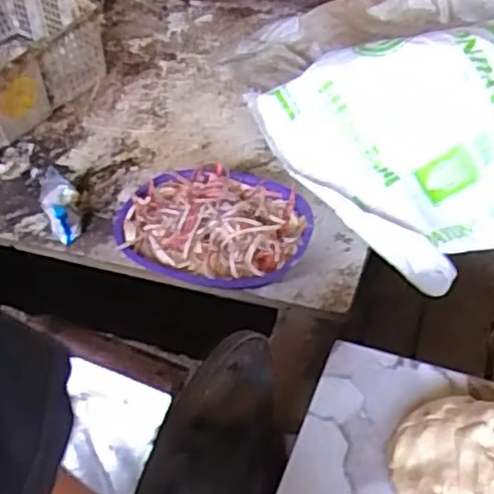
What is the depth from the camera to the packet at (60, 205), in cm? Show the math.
Opposite edges: (46, 167), (76, 240)
Physical span across the view ≈ 13.2 cm
Apparent span = √((76 - 46)² + (240 - 167)²) = 79 px
Focal length ≈ 670 px
Depth = focal length · physical span / apparent span = 670 · 13.2 / 79 = 111.9 cm
